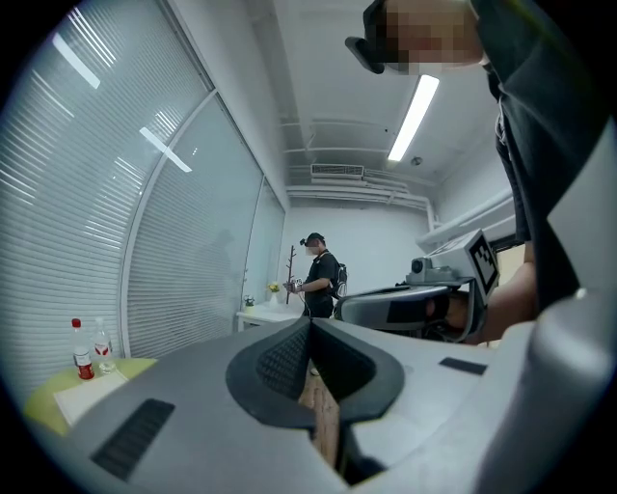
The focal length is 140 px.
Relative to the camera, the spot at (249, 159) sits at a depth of 1.4 m.
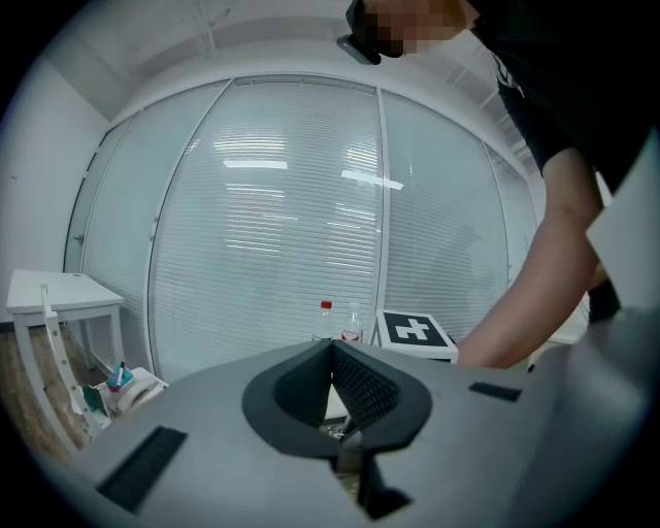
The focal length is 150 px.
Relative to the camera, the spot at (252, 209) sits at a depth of 0.6 m.
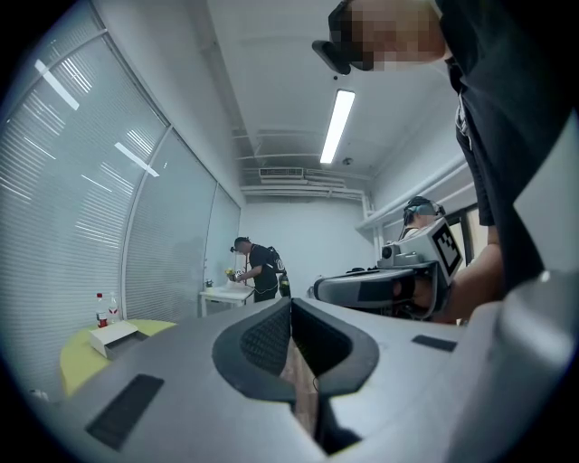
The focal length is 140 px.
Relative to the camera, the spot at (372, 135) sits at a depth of 2.1 m.
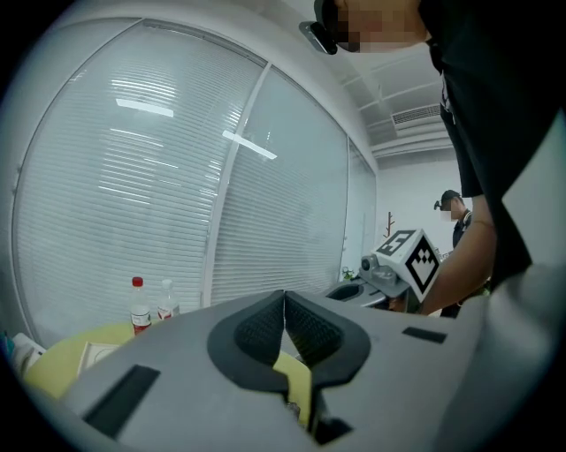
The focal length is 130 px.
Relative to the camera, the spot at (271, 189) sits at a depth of 0.7 m.
